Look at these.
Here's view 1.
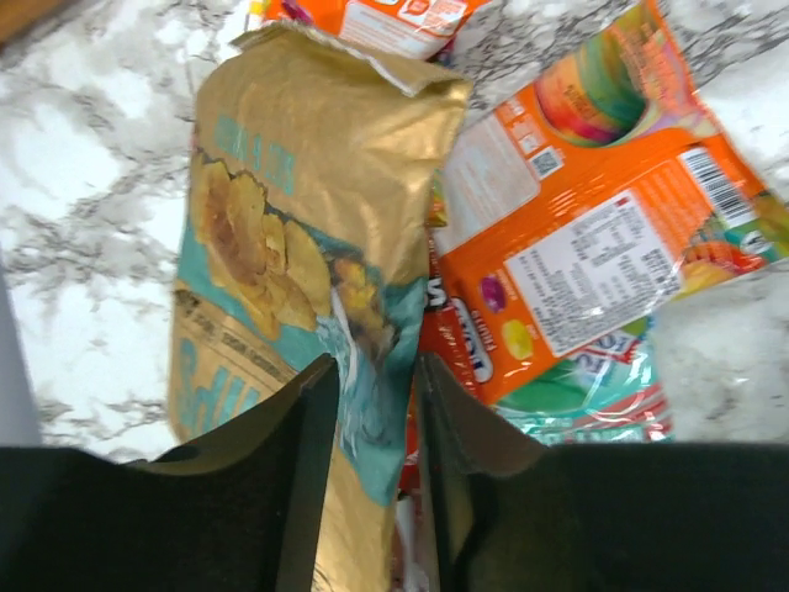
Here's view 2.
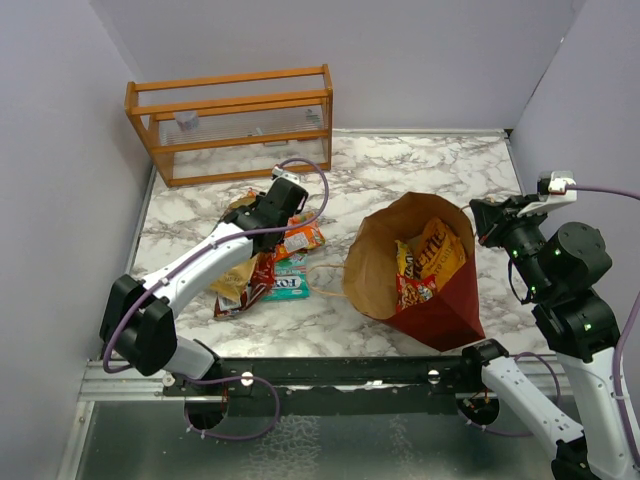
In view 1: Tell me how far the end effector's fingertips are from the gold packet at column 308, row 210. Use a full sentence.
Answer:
From the fingertips, the distance to the gold packet at column 308, row 210 comes to 6.4cm.
